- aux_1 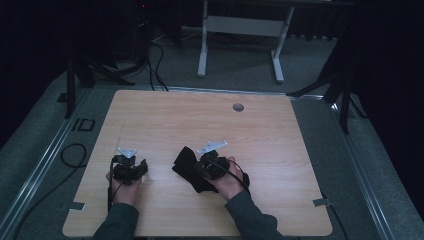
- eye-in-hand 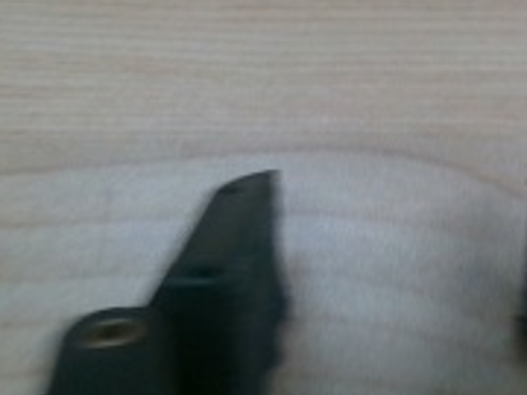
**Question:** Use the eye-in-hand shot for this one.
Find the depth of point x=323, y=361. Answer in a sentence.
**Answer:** The depth of point x=323, y=361 is 0.105 m.

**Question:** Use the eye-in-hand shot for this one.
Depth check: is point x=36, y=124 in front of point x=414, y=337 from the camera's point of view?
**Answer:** No

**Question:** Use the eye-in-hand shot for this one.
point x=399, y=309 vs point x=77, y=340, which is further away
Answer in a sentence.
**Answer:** Ranking point x=399, y=309 and point x=77, y=340 by depth, the farther comes out as point x=399, y=309.

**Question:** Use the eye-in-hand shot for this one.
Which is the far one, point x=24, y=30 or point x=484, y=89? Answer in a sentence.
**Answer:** Of point x=24, y=30 and point x=484, y=89, the more distant from the viewpoint is point x=24, y=30.

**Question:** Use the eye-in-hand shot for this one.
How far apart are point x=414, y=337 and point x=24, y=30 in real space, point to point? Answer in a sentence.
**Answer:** distance from point x=414, y=337 to point x=24, y=30 is roughly 0.105 m

